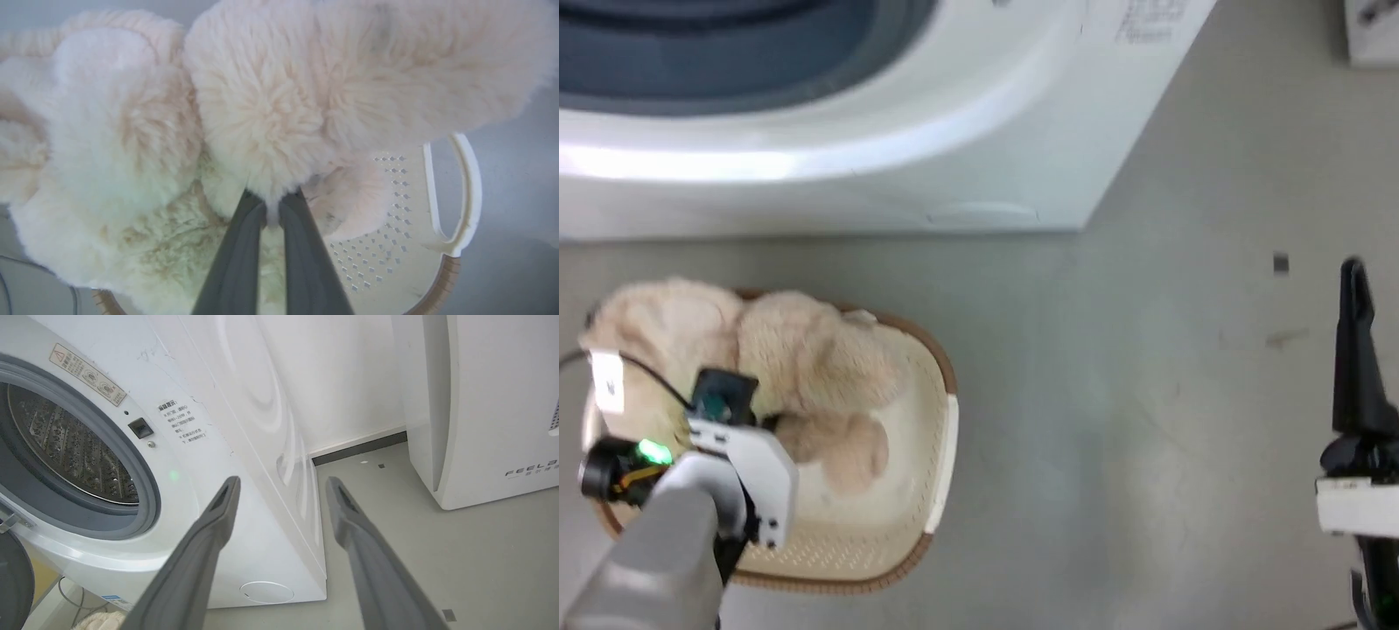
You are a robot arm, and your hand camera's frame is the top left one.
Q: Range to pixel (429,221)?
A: About 18.7 cm.
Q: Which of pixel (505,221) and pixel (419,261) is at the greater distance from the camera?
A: Looks like pixel (505,221).
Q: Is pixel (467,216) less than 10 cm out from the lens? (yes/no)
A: No
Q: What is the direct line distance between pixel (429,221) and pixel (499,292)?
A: I get 26.0 cm.
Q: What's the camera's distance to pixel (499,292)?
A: It's roughly 28.8 cm from the lens.
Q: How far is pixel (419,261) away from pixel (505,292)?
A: The distance is about 25.4 cm.
